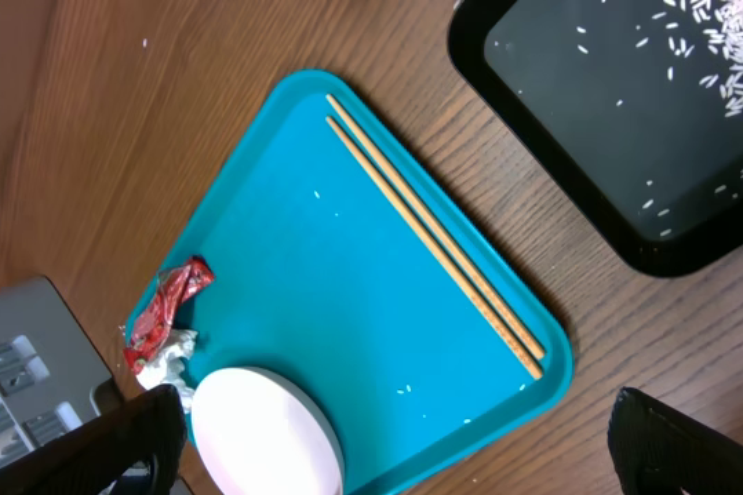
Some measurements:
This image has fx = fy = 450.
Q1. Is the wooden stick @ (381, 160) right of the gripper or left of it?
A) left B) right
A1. A

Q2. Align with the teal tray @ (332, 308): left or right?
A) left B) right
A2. A

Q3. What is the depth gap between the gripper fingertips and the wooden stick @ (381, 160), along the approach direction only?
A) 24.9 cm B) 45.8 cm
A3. A

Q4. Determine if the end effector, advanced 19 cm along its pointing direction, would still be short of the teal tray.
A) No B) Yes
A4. B

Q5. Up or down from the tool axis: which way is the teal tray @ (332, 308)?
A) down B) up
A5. A

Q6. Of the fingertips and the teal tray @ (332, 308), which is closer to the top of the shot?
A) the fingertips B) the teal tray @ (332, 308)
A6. B

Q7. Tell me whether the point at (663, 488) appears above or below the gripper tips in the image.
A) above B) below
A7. B

